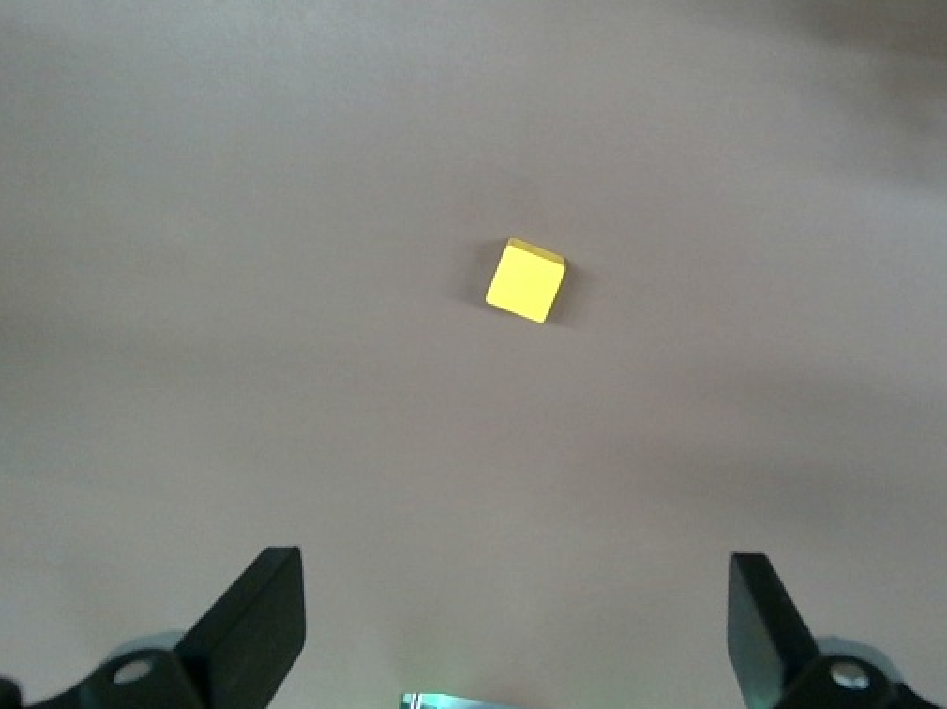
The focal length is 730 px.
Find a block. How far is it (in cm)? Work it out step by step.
Position in the image: (526, 280)
Opposite edges: (514, 313), (540, 247)
Apparent size = sqrt((540 - 514)**2 + (313 - 247)**2) = 71 px
Actual size ~ 5.6 cm
Depth = focal length * actual size / apparent size = 730 * 5.6 / 71 = 57.6 cm
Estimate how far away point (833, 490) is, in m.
0.664
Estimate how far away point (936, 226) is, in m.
0.611
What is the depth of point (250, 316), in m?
0.626
